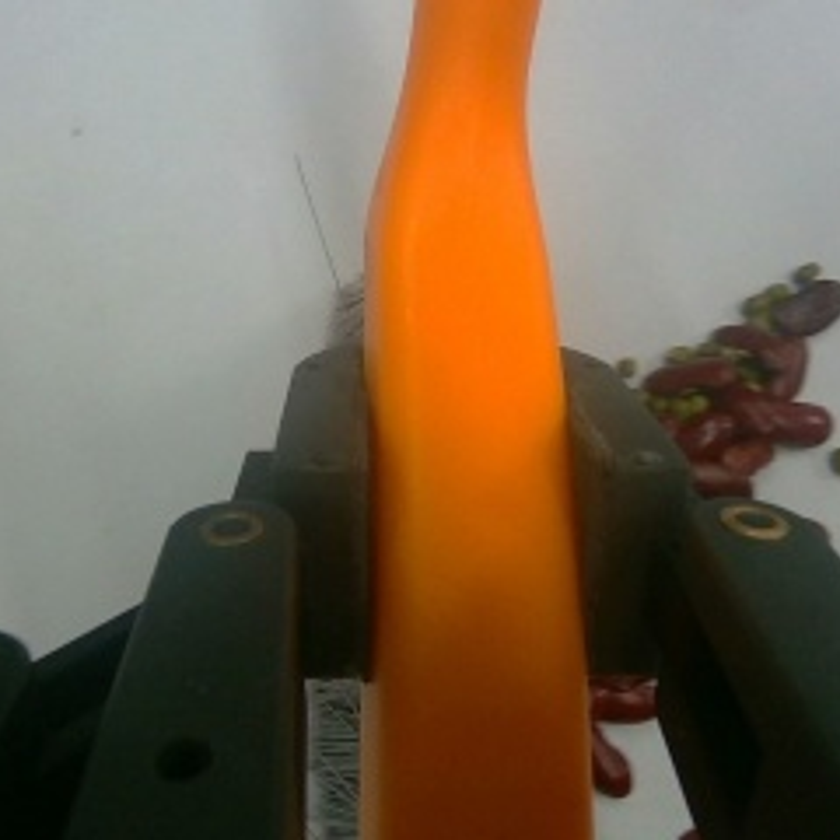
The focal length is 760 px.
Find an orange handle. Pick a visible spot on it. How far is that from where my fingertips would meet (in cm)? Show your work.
Where the fingertips would meet: pixel (450, 478), depth ≈ 11.2 cm
Orange handle: pixel (477, 708), depth ≈ 7.9 cm
Forward = object depth − fingertip depth = 7.9 − 11.2 = -3.3 cm
Right of the fingertips ≈ 0.0 cm
Down from the fingertips ≈ 2.2 cm
Straight-line distance = √(forward² + right² + down²) = √((-3.3)² + 0.0² + 2.2²) = 4.0 cm
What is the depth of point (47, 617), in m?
0.144
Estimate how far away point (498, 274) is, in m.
0.095
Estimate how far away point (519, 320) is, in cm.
9.3
